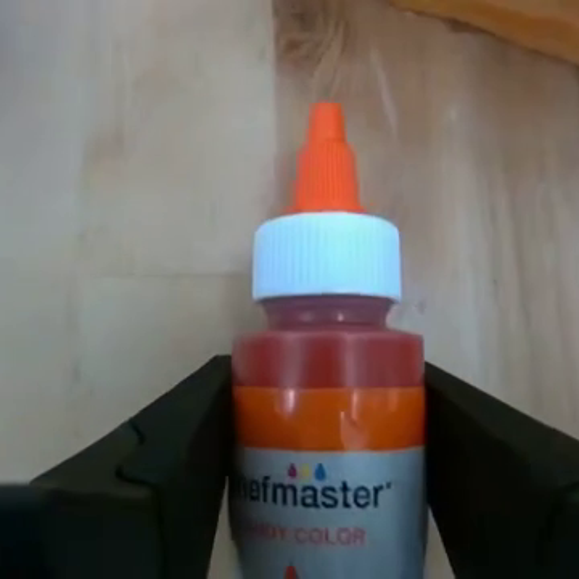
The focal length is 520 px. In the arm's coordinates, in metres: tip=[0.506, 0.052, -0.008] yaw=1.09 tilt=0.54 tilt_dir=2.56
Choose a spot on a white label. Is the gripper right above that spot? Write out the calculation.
White label: pixel (328, 512)
Going straight down, the gripper lands at: (321, 381)
Gap right in the picture: about -0.004 m
Gap up in the picture: about -0.019 m
Picture right, in the arm's axes = (cos(yaw), sin(yaw)) = (cos(1.09), sin(1.09)) = (0.462, 0.887)
Picture up, in the arm's axes = (-sin(yaw), cos(yaw)) = (-0.887, 0.462)
Move = gap right * picture right + gap up * picture up = -0.004 * (0.462, 0.887) + (-0.019) * (-0.887, 0.462) = (0.015, -0.012) m
Target = tip + move = (0.506, 0.052) + (0.015, -0.012) = (0.521, 0.040) m
Length of the move = sqrt(0.015^2 + (-0.012)^2) = 0.019 m
Lined up (within 0.02 m)? 0.019 < 0.02, so yes
